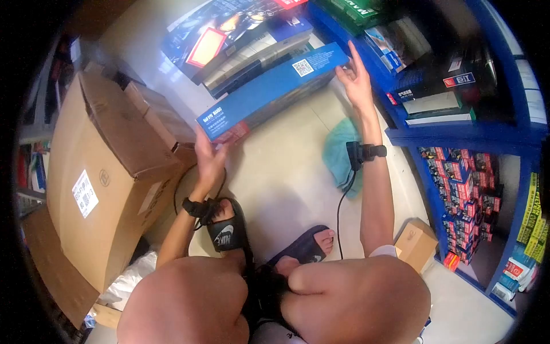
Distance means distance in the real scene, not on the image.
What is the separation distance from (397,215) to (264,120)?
23.92 inches

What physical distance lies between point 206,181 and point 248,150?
17.4cm

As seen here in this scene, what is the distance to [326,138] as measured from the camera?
1.680 ft

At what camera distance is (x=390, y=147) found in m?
0.56

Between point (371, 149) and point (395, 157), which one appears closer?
point (371, 149)

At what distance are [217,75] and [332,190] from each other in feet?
1.53

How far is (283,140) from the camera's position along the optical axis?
51.2 cm

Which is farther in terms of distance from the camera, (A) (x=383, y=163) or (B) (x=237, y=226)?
(B) (x=237, y=226)

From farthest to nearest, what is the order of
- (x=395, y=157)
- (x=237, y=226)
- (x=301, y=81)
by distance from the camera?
(x=395, y=157)
(x=237, y=226)
(x=301, y=81)

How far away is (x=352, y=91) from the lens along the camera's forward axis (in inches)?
12.96

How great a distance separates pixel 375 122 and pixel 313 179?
27.2 cm

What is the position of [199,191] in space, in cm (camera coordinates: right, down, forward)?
(-19.2, 2.8, 36.4)

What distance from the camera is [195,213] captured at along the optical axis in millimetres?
363

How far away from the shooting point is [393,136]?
0.53 metres

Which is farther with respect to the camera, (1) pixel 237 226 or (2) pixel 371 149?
(1) pixel 237 226

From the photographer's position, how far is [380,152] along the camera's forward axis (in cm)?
33.0

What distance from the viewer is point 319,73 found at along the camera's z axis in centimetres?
33.1

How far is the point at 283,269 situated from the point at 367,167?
0.35 m

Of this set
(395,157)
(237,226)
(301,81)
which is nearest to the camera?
(301,81)

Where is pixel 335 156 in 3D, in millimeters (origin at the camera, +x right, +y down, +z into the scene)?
(147, -64, 493)

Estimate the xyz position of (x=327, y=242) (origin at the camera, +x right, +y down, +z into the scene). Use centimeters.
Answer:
(14.0, 20.9, 54.1)

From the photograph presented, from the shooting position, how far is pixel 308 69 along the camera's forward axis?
1.027 ft

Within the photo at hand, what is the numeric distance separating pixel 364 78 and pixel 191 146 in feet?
1.37
